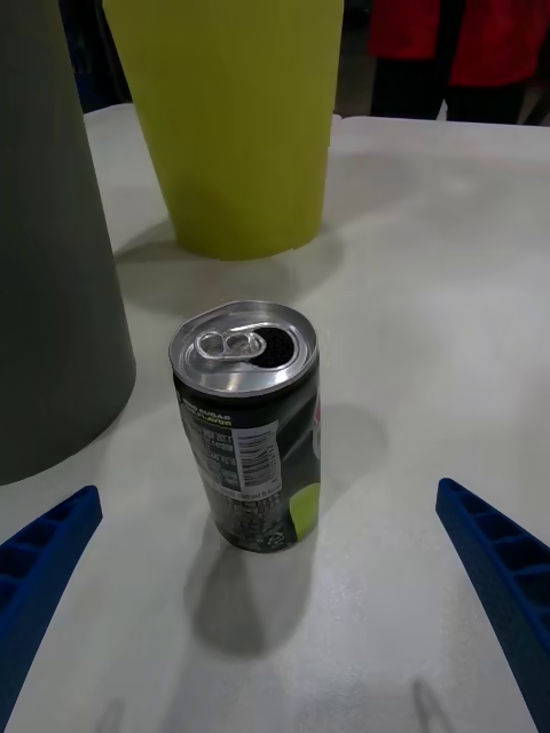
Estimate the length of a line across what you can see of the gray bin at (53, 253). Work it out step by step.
True size: about 20.3 cm
Edges: (68, 50), (68, 457)
Size in pixels = 457 - 50 = 407 px
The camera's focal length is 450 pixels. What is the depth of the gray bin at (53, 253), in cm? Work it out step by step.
Distance = focal length * true size / size in pixels = 450 * 20.3 / 407 = 22.4 cm
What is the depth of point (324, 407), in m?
0.28
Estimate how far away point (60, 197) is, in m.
0.20
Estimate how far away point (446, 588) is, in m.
0.19
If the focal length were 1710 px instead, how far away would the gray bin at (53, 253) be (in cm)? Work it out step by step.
Distance = focal length * true size / size in pixels = 1710 * 20.3 / 407 = 85.3 cm
